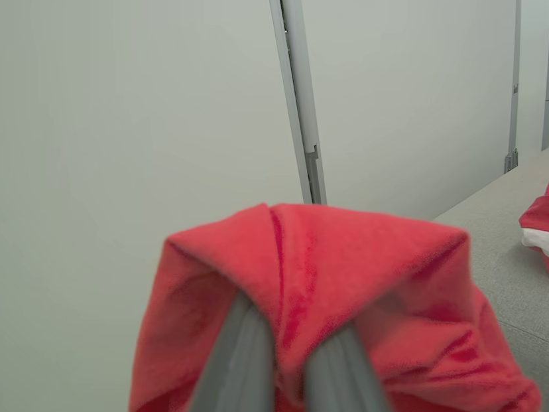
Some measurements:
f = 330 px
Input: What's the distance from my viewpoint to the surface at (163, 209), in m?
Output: 0.601
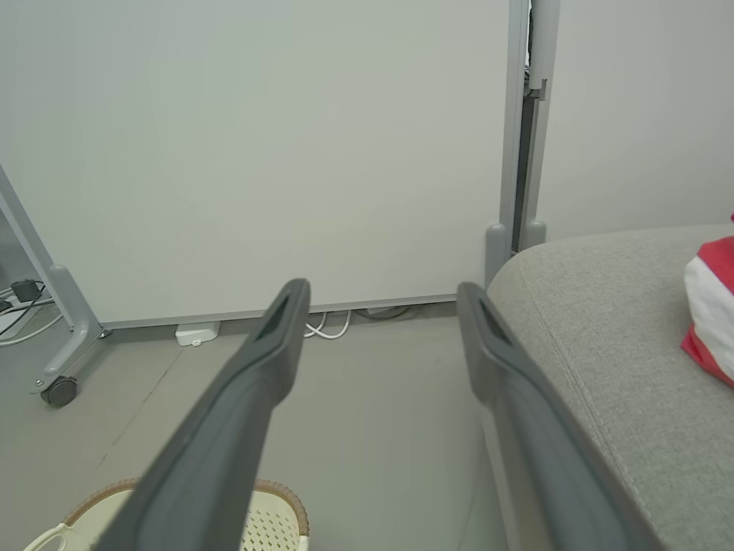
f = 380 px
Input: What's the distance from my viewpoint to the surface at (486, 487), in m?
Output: 0.541
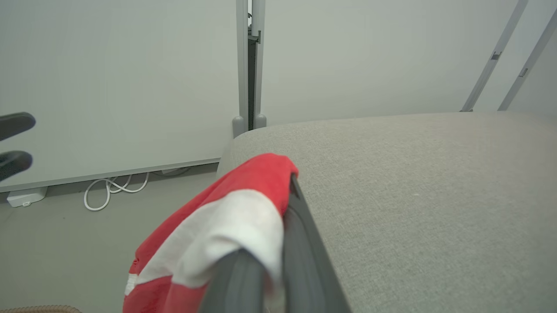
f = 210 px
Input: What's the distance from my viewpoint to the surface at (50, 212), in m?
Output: 0.629
